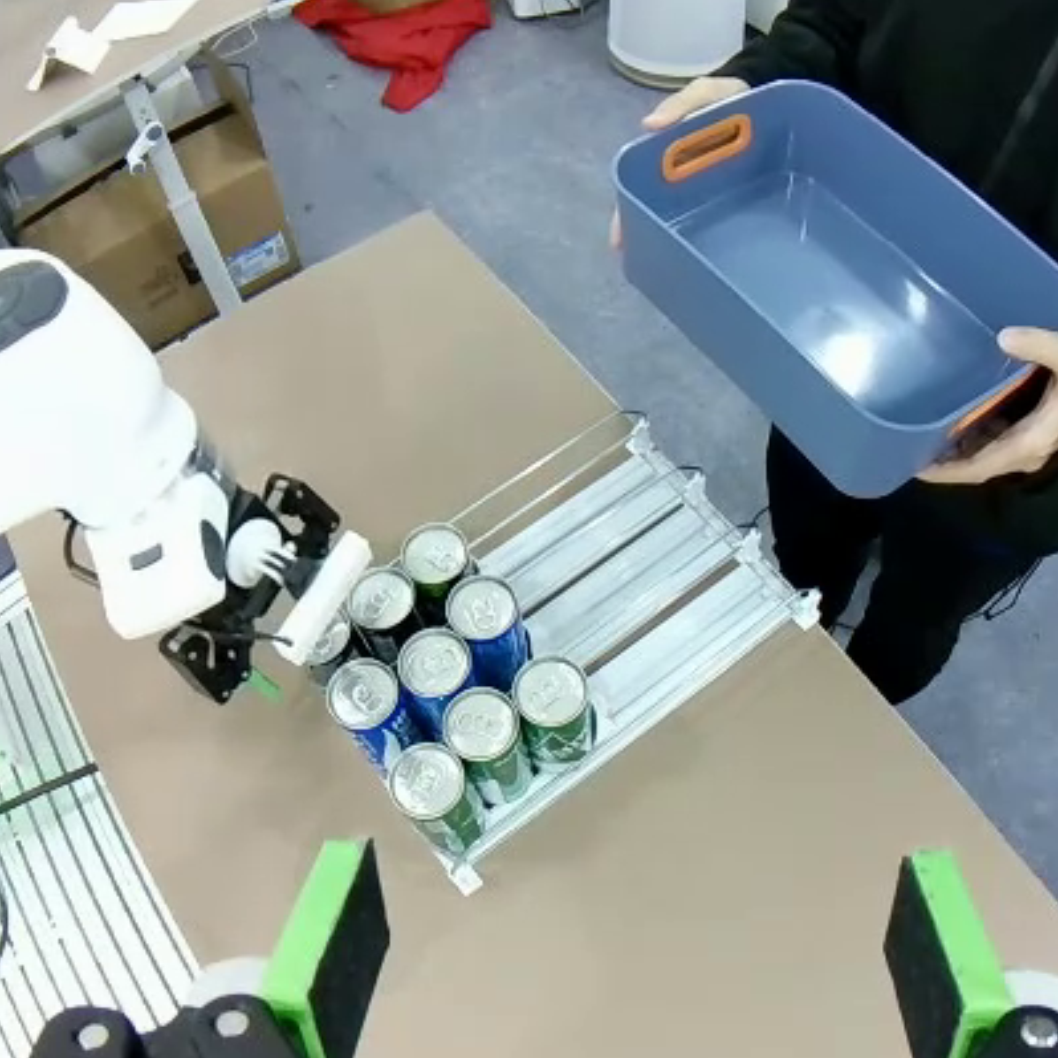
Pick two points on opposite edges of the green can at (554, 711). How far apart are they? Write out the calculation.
True size ≈ 4.6 cm
Opposite edges: (521, 719), (588, 704)
Size in pixels = sqrt((588 - 521)^2 + (719 - 704)^2) = 69 px
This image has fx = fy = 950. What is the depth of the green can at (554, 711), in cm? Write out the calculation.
Depth = focal length * true size / size in pixels = 950 * 4.6 / 69 = 63.3 cm
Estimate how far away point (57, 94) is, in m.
1.297
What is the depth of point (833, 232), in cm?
65.9
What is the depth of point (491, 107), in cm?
241.9
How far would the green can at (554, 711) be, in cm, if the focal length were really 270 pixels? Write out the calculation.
Depth = focal length * true size / size in pixels = 270 * 4.6 / 69 = 18.0 cm
